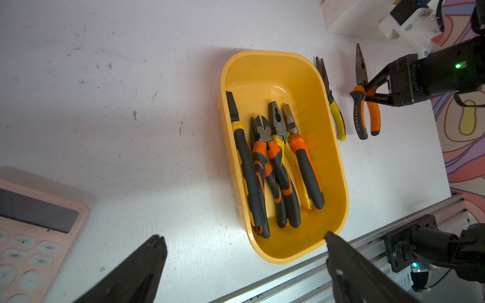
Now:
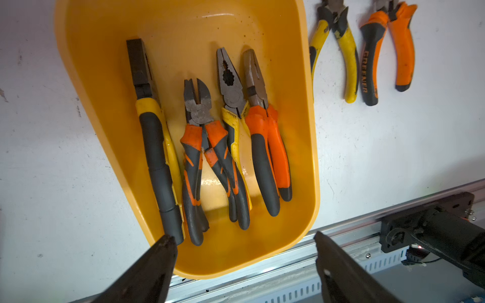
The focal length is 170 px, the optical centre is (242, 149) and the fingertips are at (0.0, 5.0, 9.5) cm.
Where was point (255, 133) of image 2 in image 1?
[299, 148]
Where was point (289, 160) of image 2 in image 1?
[318, 173]
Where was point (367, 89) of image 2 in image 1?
[359, 128]
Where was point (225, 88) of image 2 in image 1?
[276, 123]
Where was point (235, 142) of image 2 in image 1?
[283, 158]
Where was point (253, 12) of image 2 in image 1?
[287, 86]
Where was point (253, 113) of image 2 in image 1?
[296, 136]
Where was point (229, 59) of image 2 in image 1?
[278, 108]
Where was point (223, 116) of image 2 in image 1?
[275, 140]
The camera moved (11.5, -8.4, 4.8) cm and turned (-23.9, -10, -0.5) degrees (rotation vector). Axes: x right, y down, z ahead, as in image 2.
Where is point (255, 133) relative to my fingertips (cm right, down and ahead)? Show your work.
Match in image 1: (299, 148)
Lens distortion: small
Without the rotation = (299, 148) rotated by (23.9, 10, 0.5) degrees = (343, 70)
Disparity in x = 343 - 255 = 88 px
Pixels from centre = 343 - 242 = 101 px
Depth = (focal length · move right - pixels from centre · move ahead) / disparity = (170 · 11.5 - 101 · 4.8) / 88 = (1955 - 484.8) / 88 = 1470.2 / 88 = 16.7 cm
Right of the camera = (x - centre x) · depth / focal length = (255 - 242) · 16.7 / 170 = 1.3 cm
Down from the camera = (y - centre y) · depth / focal length = (133 - 149) · 16.7 / 170 = -1.6 cm
Offset = (right, down, depth) - fingertips = (1.3, -1.6, 16.7) - (0.0, 5.0, 9.5) = (1.3, -6.6, 7.2) cm
Between the fingers? no
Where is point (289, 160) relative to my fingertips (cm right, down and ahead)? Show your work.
Match in image 1: (318, 173)
Lens distortion: small
Without the rotation = (318, 173) rotated by (23.9, 10, 0.5) degrees = (360, 100)
Disparity in x = 360 - 289 = 71 px
Pixels from centre = 360 - 242 = 118 px
Depth = (focal length · move right - pixels from centre · move ahead) / disparity = (170 · 11.5 - 118 · 4.8) / 71 = (1955 - 566.4) / 71 = 1388.6 / 71 = 19.6 cm
Right of the camera = (x - centre x) · depth / focal length = (289 - 242) · 19.6 / 170 = 5.4 cm
Down from the camera = (y - centre y) · depth / focal length = (160 - 149) · 19.6 / 170 = 1.3 cm
Offset = (right, down, depth) - fingertips = (5.4, 1.3, 19.6) - (0.0, 5.0, 9.5) = (5.4, -3.7, 10.1) cm
Between the fingers? no
